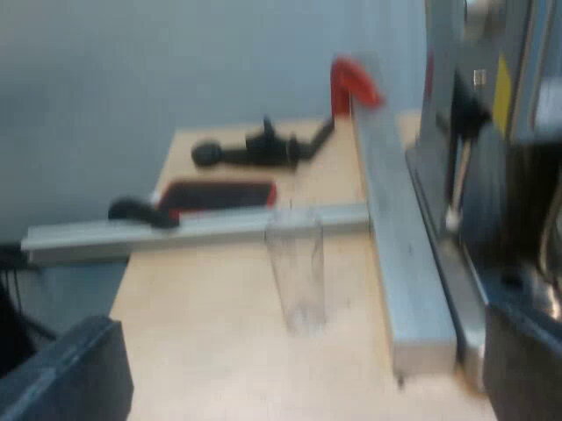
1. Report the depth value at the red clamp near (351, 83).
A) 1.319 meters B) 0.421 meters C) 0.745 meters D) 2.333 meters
C) 0.745 meters
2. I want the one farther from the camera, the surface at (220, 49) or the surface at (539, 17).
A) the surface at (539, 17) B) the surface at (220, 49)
B) the surface at (220, 49)
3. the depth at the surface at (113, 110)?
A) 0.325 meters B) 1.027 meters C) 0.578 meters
B) 1.027 meters
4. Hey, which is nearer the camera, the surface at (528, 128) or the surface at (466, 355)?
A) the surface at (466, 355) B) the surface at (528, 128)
B) the surface at (528, 128)
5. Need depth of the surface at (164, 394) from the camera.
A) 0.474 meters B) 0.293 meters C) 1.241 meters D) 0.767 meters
A) 0.474 meters
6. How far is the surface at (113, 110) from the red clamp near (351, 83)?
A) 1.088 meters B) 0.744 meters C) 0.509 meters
C) 0.509 meters
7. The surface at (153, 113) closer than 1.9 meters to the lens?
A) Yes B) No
A) Yes
